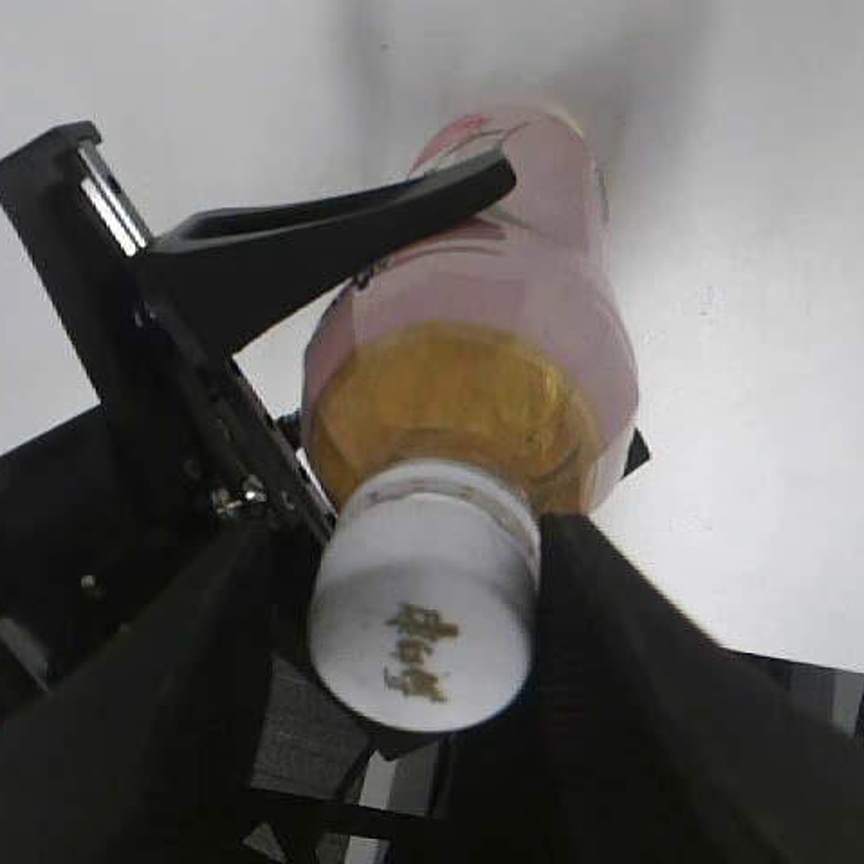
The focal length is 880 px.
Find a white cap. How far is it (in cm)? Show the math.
Pixel: (422, 603)
Edges: (412, 728), (435, 461)
Span in pixels = sqrt((435 - 412)**2 + (728 - 461)**2) = 268 px
True span ~ 3.6 cm
Depth = focal length * true span / span in pixels = 880 * 3.6 / 268 = 11.8 cm
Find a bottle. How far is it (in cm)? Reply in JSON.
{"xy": [471, 399], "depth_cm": 14.0}
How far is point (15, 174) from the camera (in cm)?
19.0
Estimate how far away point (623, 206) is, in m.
0.301
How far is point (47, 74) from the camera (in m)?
0.368
